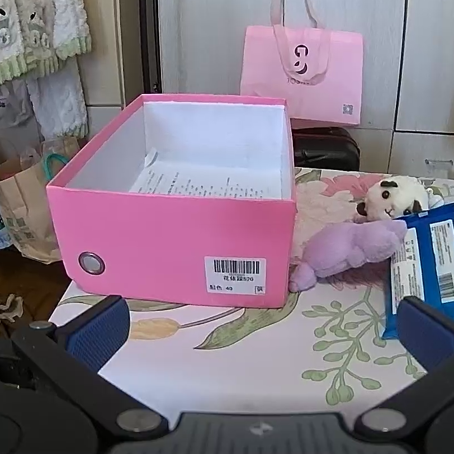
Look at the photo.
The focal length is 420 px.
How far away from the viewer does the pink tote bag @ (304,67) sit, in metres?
1.045 metres.
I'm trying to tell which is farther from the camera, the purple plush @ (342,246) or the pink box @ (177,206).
The purple plush.
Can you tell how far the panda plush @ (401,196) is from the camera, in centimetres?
43.0 centimetres.
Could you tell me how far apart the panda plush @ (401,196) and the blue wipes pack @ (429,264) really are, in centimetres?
10.6 centimetres.
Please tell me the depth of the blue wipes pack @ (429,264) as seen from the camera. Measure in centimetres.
34.3 centimetres.
